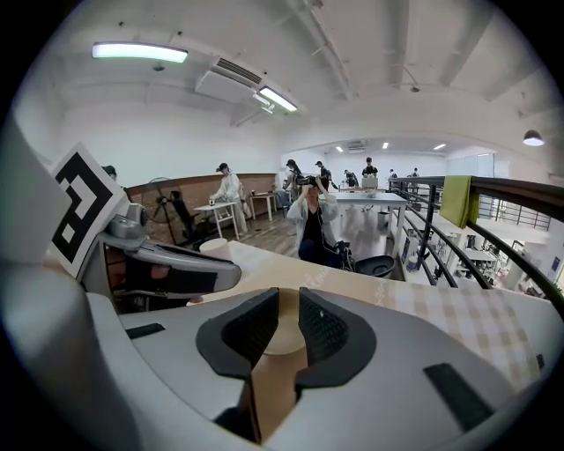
Prompt: Ranking pixel (168,193) and pixel (232,158) by distance from the camera, which comes out farther?
Response: pixel (232,158)

Prompt: For this image, is the camera closer to pixel (186,186) or not, when compared with pixel (249,108)? Yes or no?
Response: yes

Prompt: Please tell me the depth of pixel (313,115) as seen from the camera. (in meters) Round it.
Response: 3.4 m

Prompt: Pixel (378,129) is how far from the camera (meters)? Round it.
Response: 2.6 m

Prompt: Estimate the distance between the camera and pixel (366,269). (in meters) Round it.
Response: 1.3 m

Prompt: If I drew a straight line from pixel (378,129) to pixel (168,193), how long would it be (meters)? Round it.
Response: 5.1 m

